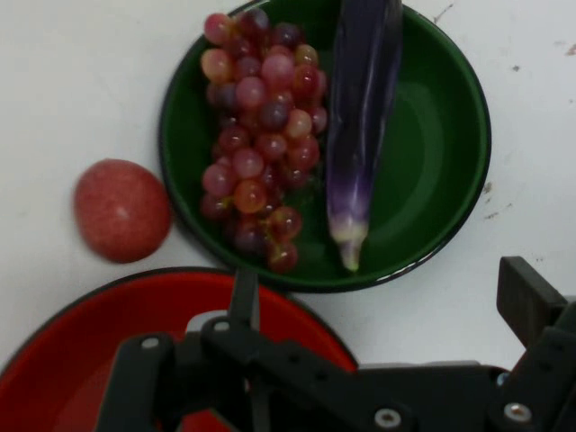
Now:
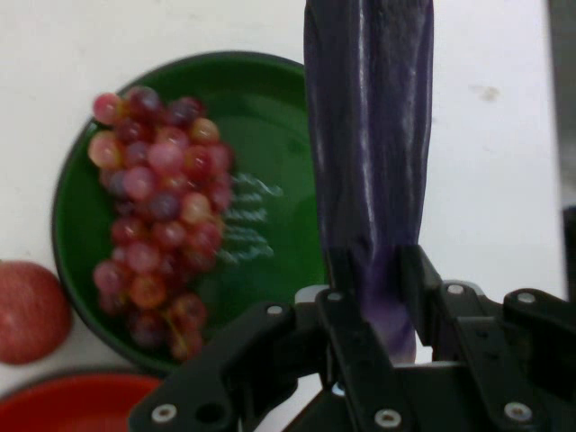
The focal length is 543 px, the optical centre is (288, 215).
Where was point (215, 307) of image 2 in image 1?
[305, 225]
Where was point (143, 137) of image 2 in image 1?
[253, 53]
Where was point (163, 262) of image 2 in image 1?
[264, 172]
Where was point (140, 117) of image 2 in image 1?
[250, 36]
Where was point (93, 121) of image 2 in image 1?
[201, 41]
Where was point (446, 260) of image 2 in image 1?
[530, 200]
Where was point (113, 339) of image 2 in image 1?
[213, 242]
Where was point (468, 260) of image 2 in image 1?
[551, 201]
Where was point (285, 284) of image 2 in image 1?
[372, 210]
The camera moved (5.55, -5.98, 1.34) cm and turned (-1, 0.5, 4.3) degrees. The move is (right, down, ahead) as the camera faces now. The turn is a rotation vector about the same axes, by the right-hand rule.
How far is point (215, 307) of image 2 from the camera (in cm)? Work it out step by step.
Match in image 1: (305, 225)
Lens distortion: small
With the camera's turn undone = (305, 225) rotated by (1, -0.5, -4.3) degrees = (301, 214)
Disparity in y = 214 - 307 = -93 px
Pixels from centre = 214 - 215 = -1 px
Depth = (focal length · move down - pixels from centre · move ahead) / disparity = (543 · (-5.98) - (-1) · 1.34) / (-93) = (-3247.14 - (-1.34)) / (-93) = -3245.8 / (-93) = 34.9 cm
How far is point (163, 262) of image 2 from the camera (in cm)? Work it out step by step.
Match in image 1: (264, 172)
Lens distortion: small
With the camera's turn undone = (264, 172) rotated by (1, -0.5, -4.3) degrees = (256, 165)
Disparity in y = 165 - 262 = -97 px
Pixels from centre = 165 - 215 = -50 px
Depth = (focal length · move down - pixels from centre · move ahead) / disparity = (543 · (-5.98) - (-50) · 1.34) / (-97) = (-3247.14 - (-67)) / (-97) = -3180.14 / (-97) = 32.8 cm
